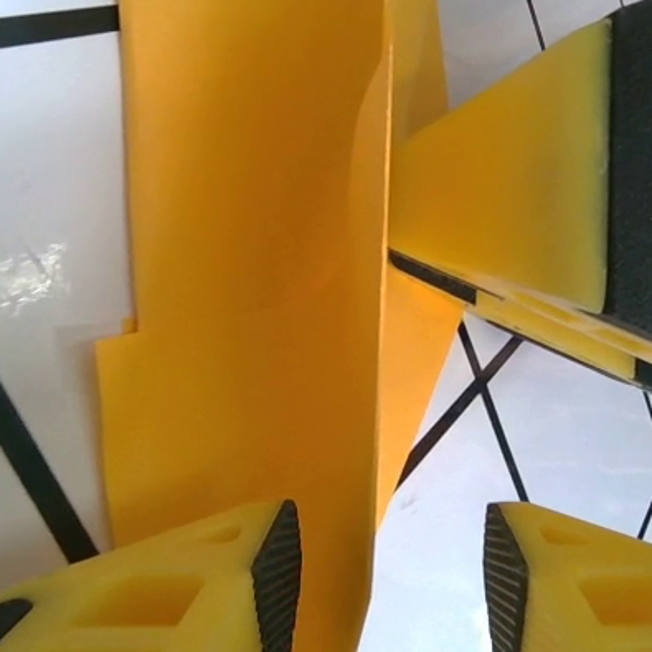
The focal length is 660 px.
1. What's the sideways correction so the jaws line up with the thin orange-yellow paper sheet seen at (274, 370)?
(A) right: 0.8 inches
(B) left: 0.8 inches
B
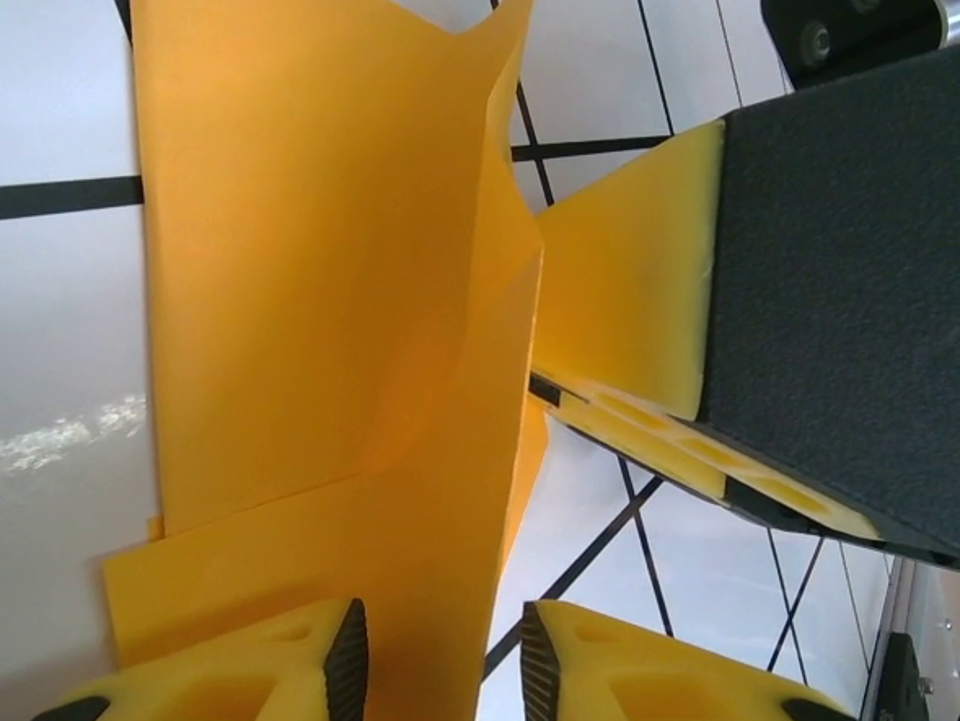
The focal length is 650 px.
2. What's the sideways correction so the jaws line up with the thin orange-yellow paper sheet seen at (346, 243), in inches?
left: 0.7 inches
